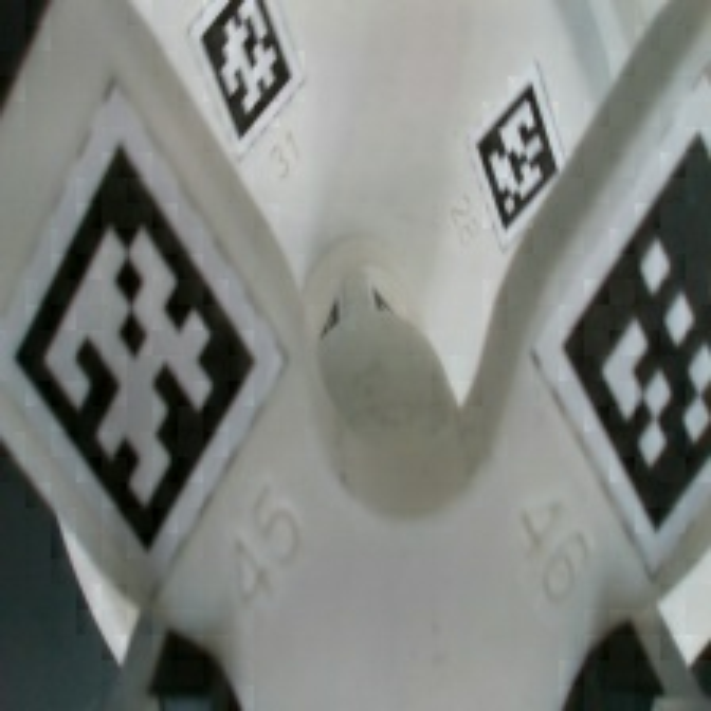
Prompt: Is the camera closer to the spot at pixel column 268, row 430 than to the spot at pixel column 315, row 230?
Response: yes

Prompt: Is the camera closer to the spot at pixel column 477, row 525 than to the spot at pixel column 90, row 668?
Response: yes

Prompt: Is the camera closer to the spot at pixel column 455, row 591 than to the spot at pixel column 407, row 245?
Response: yes

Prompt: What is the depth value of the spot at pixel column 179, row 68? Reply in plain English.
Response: It's about 145 millimetres away.

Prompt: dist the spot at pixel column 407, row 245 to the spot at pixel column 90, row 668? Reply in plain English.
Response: Around 143 millimetres, point to point.

